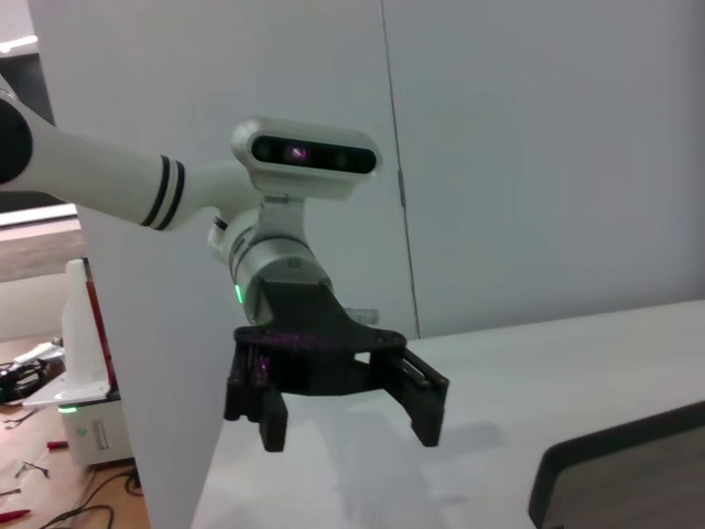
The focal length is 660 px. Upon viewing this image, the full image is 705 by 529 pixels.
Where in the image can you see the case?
(629, 462)

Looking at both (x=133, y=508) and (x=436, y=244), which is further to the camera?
(x=133, y=508)

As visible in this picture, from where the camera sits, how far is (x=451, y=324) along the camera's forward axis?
82.9 cm

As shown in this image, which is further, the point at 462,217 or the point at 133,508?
the point at 133,508

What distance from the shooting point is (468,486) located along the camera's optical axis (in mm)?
502

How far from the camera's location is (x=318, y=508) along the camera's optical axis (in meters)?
0.494

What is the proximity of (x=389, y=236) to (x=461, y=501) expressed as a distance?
37.6 cm

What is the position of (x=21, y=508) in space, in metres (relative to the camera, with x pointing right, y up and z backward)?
(-0.952, -0.682, -1.892)

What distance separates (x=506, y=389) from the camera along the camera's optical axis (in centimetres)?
66.1

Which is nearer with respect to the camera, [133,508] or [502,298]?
[502,298]

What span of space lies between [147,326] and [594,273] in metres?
0.550

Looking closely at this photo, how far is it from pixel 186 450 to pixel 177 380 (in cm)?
9.4

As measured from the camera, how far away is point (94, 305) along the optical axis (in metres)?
2.007

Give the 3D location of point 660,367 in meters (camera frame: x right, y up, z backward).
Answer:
(0.299, -0.101, -0.670)

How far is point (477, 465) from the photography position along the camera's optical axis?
52.9cm

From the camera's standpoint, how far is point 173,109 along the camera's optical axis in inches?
29.42

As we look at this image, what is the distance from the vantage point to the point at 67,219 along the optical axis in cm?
466.2

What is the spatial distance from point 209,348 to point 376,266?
0.228 m
